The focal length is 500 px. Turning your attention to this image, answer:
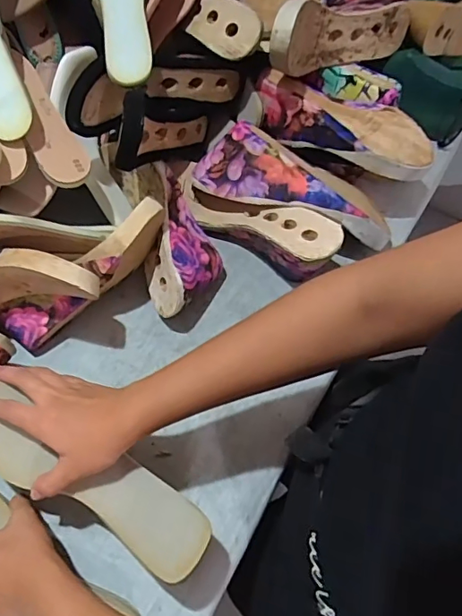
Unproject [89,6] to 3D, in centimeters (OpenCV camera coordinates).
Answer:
(-17.6, -37.2, 56.1)

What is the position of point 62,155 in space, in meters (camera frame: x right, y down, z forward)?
(-0.183, -0.165, 0.504)

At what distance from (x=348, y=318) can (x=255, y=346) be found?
7.0 cm

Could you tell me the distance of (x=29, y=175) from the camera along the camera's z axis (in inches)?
20.71

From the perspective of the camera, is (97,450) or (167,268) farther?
(167,268)

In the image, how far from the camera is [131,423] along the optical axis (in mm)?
406

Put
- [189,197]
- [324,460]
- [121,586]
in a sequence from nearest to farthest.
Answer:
[324,460] → [121,586] → [189,197]

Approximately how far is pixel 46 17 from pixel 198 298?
1.297 ft

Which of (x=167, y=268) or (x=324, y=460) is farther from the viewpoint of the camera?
(x=167, y=268)

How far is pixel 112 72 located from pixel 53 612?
0.49 m

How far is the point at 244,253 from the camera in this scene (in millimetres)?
635

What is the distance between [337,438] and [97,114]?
1.339 ft

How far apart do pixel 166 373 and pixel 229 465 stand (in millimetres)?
169

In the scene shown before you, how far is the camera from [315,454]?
0.41 meters

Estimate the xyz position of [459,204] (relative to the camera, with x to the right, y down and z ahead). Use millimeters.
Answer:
(573, -277, 1366)

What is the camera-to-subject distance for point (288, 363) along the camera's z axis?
38.3 centimetres

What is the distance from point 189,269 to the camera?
54.6 cm

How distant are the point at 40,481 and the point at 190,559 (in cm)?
13.9

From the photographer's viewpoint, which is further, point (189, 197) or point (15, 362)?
point (189, 197)

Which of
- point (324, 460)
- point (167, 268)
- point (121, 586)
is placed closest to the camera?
point (324, 460)

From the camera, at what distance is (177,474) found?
52.4 centimetres

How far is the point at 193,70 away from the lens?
572mm

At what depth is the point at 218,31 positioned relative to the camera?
56.2 centimetres
